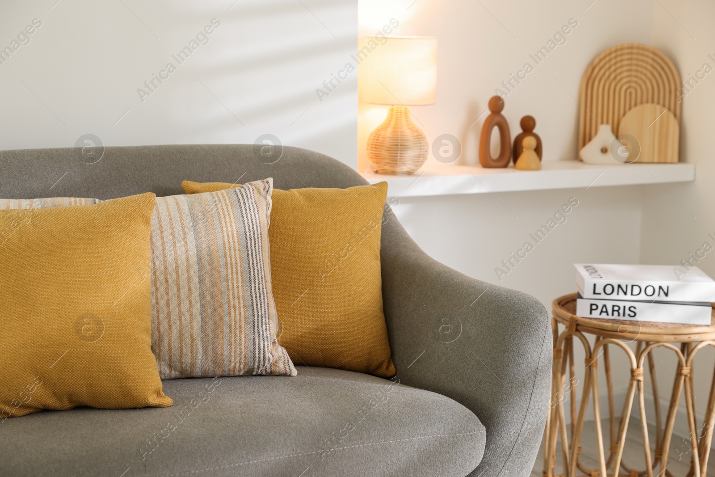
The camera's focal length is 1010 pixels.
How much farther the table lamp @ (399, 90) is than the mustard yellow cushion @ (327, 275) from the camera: 0.5 m.
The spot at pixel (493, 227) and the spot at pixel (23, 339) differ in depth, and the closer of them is the spot at pixel (23, 339).
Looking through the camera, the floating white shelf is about 2.8 m away.
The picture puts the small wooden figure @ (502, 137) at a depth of 2.9 m.
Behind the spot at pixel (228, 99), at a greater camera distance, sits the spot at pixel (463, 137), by 0.4 m.
